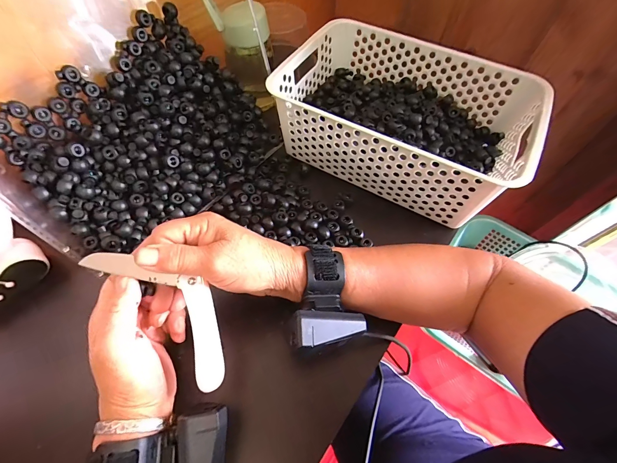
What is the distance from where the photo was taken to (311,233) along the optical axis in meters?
0.37

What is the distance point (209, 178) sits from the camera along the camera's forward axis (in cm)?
38.2

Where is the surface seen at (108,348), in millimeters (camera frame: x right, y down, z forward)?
(-141, 82, 211)

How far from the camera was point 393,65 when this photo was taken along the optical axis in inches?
18.01

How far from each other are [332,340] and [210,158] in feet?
0.88

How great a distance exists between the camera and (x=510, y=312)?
0.27m

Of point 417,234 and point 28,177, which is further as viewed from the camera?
point 417,234

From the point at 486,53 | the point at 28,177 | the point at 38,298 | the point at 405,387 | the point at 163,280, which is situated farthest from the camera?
the point at 486,53

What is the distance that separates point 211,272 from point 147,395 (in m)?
0.10

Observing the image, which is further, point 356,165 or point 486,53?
point 486,53

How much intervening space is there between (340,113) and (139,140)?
10.25 inches

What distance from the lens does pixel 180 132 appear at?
0.38 meters

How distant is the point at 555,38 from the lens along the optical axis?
0.44 meters

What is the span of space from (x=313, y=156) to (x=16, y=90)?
0.35 metres

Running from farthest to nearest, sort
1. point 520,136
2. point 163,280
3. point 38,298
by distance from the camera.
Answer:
1. point 520,136
2. point 38,298
3. point 163,280

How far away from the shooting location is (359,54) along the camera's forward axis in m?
0.47

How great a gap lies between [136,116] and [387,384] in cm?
47.9

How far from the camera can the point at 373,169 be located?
36.8 centimetres

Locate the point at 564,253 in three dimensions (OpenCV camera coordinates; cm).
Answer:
(48.8, 4.1, 57.1)

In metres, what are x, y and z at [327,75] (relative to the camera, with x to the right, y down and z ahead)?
(0.031, -0.253, 0.488)

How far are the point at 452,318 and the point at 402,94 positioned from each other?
31.2 centimetres

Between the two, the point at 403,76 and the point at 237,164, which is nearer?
the point at 237,164

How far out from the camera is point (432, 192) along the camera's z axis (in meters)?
0.35
